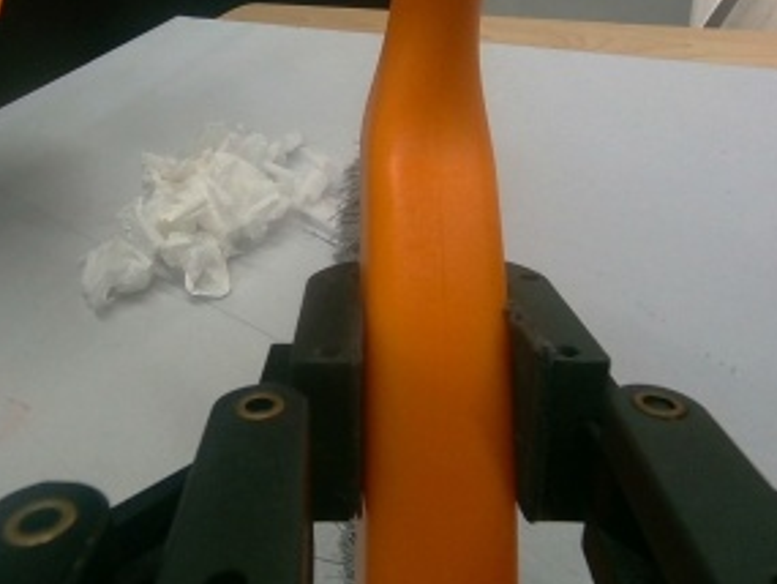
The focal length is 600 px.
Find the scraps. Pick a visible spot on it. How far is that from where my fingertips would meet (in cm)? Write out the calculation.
Where the fingertips would meet: pixel (416, 312), depth ≈ 11.2 cm
Scraps: pixel (203, 219), depth ≈ 30.0 cm
Ahead = object depth − fingertip depth = 30.0 − 11.2 = 18.8 cm
Right of the fingertips ≈ -9.3 cm
Down from the fingertips ≈ -3.6 cm
Straight-line distance = √(ahead² + right² + down²) = √(18.8² + (-9.3)² + (-3.6)²) = 21.3 cm
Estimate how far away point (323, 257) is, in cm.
29.8
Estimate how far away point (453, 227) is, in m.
0.09
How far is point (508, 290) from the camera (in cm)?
9.5
